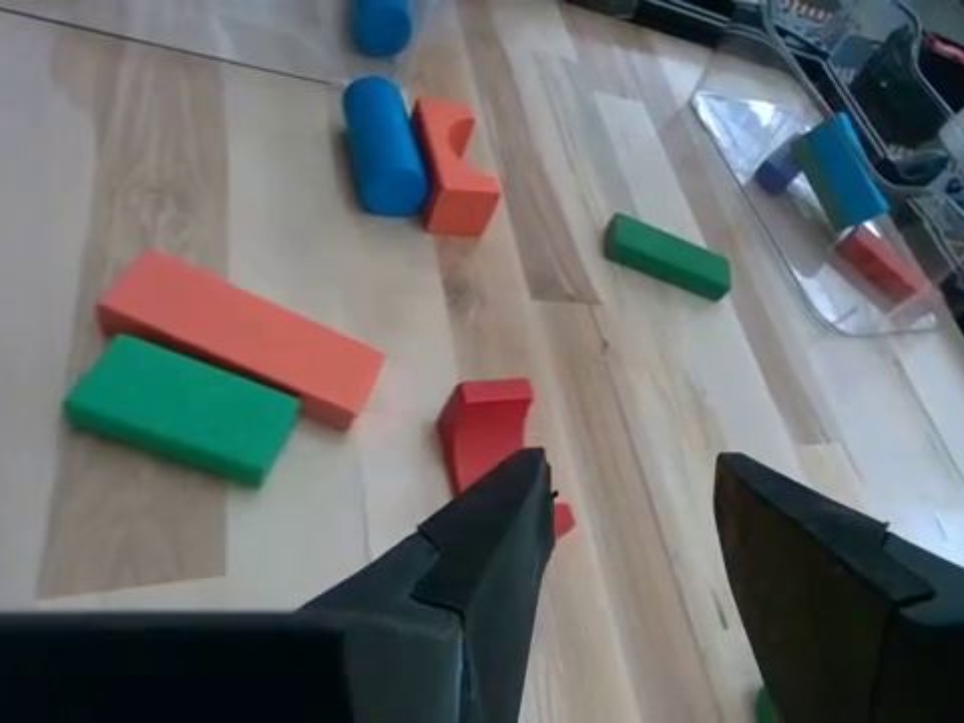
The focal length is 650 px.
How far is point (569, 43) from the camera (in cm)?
46.2
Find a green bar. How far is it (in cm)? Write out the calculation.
Position in the image: (183, 408)
Edges: (164, 457), (196, 362)
Size in pixels = sqrt((196 - 164)^2 + (457 - 362)^2) = 100 px
Real size: about 3.2 cm
Depth = focal length * real size / size in pixels = 650 * 3.2 / 100 = 20.8 cm
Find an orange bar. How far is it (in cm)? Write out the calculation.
Position in the image: (242, 330)
Edges: (115, 284), (370, 392)
Size in pixels = sqrt((370 - 115)^2 + (392 - 284)^2) = 277 px
Real size: about 9.0 cm
Depth = focal length * real size / size in pixels = 650 * 9.0 / 277 = 21.1 cm
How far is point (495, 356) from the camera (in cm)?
28.7
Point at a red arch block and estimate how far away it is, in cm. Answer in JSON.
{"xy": [489, 430], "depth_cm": 24.6}
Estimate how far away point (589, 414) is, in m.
0.292
